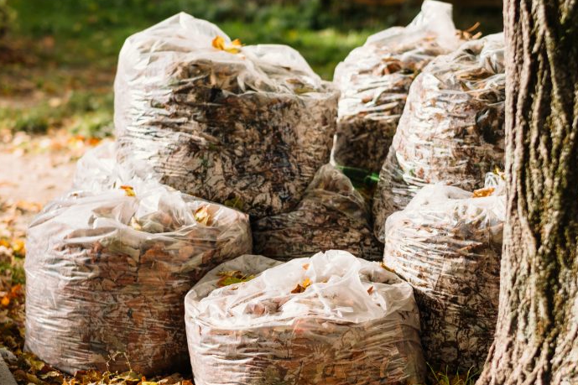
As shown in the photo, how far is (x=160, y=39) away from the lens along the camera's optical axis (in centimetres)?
427

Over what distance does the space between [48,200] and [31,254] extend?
7.87 ft

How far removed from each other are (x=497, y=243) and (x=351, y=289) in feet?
1.94

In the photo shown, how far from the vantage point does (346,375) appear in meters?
3.47

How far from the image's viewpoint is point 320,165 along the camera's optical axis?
436 cm

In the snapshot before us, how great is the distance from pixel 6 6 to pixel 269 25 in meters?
3.56

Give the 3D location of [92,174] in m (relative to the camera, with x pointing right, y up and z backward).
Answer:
(-0.98, 0.09, -4.67)

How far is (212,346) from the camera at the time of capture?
3507 millimetres

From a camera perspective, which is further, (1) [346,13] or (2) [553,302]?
(1) [346,13]

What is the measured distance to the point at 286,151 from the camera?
13.6 feet

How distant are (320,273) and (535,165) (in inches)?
52.1

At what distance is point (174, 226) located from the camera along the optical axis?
3833mm

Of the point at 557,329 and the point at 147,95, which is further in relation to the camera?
the point at 147,95

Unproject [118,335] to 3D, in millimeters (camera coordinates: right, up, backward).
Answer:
(-701, -591, -3840)

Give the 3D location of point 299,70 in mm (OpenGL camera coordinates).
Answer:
(49, 590, -4486)

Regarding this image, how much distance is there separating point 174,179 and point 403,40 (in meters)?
1.46

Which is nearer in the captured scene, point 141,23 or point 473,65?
point 473,65

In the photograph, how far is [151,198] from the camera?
392 centimetres

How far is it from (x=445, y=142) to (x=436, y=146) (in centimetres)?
5

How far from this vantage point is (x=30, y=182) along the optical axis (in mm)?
6676

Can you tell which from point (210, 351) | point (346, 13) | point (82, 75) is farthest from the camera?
point (346, 13)

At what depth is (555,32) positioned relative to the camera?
7.87 ft

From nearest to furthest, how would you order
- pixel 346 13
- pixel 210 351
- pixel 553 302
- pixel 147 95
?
pixel 553 302
pixel 210 351
pixel 147 95
pixel 346 13
